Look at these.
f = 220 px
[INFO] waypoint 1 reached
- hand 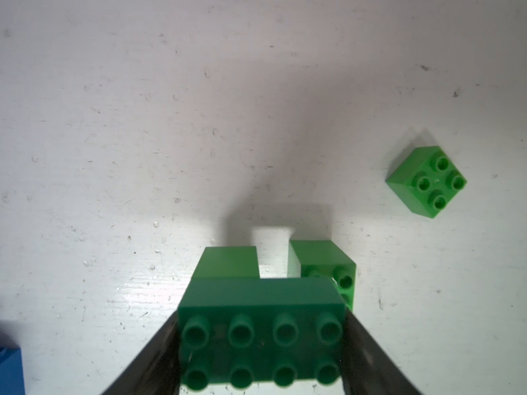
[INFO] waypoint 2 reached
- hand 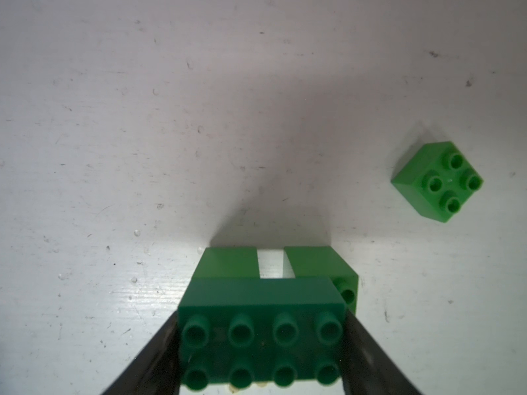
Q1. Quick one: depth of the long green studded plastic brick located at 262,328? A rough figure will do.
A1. Approximately 82 millimetres

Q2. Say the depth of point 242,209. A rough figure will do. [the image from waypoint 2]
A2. Approximately 140 millimetres

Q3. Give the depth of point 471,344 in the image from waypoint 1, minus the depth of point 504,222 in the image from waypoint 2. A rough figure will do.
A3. 31 millimetres

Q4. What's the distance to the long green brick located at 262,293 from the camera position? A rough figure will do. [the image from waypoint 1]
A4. Approximately 88 millimetres

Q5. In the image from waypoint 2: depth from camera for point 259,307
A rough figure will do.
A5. Approximately 81 millimetres

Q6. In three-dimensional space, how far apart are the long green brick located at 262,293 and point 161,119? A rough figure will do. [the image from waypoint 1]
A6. Approximately 117 millimetres

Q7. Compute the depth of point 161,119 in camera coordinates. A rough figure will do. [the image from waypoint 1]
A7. Approximately 141 millimetres

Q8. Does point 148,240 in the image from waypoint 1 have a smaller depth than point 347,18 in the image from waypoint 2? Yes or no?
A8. No

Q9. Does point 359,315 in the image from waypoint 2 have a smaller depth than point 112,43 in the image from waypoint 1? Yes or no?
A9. No

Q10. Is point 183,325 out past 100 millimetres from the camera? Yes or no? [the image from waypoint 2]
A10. No

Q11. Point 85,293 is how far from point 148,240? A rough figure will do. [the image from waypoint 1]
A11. Approximately 57 millimetres

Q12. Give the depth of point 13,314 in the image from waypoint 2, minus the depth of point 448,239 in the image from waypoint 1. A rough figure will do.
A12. -31 millimetres

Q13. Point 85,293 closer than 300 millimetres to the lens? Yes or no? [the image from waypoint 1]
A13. Yes

